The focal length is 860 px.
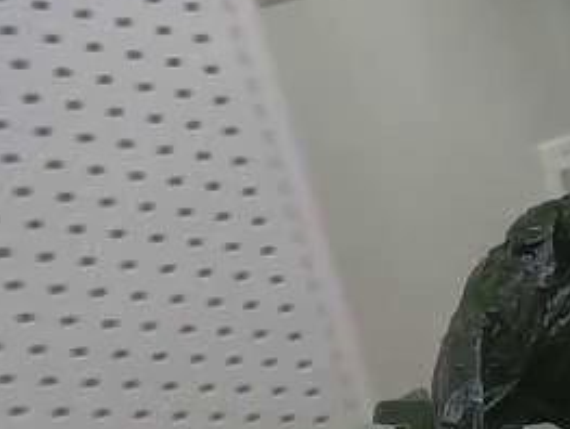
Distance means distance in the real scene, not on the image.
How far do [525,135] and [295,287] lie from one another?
0.716 metres

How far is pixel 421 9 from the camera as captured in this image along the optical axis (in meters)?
1.030

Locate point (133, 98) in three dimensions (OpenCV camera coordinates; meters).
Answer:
(-0.070, -0.054, 0.416)

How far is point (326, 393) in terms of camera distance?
0.452 meters

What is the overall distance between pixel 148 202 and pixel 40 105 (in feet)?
0.213

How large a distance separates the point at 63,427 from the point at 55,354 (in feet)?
0.114

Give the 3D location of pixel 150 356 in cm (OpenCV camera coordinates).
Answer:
(-6.3, 6.9, 42.2)

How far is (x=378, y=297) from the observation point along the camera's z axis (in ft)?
3.379

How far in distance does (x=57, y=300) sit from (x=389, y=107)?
2.227 feet

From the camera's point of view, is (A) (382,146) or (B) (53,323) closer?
(B) (53,323)

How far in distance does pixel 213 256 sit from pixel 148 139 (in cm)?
6.5

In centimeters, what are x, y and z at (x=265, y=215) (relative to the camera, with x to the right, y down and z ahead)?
(-0.9, 0.1, 43.8)

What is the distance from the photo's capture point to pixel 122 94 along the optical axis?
1.361ft

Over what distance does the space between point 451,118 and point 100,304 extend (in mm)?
717

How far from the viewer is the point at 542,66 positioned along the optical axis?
1.081 m

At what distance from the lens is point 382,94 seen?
1.022 metres

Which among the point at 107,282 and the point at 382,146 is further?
the point at 382,146

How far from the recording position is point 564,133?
1092 mm

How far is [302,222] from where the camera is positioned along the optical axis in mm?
451

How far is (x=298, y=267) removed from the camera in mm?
446
